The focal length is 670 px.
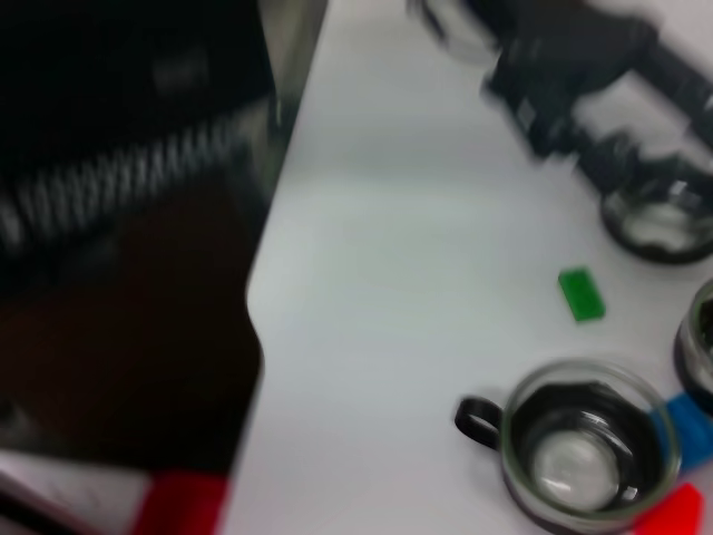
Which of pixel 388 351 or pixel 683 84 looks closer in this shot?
pixel 683 84

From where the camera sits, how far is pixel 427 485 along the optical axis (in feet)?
1.13

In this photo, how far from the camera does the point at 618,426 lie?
33.9 cm

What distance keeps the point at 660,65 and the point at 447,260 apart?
163 millimetres

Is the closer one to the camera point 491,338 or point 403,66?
point 491,338

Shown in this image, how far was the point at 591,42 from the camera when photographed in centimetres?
34.1

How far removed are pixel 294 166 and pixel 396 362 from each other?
0.618 feet

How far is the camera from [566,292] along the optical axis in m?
0.40

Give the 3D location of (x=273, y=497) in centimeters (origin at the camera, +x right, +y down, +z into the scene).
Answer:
(-4.7, 11.8, 35.2)

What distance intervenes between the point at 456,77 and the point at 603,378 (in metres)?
0.30

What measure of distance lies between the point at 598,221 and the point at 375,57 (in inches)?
9.92

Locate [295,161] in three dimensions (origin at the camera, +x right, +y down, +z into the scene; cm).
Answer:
(-5.1, -8.3, 50.9)

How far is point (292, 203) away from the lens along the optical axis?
481 millimetres

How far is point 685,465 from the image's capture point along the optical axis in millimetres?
330

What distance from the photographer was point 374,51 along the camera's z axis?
585mm

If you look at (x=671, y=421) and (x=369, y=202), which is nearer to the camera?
(x=671, y=421)

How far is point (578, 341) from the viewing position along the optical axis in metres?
0.38
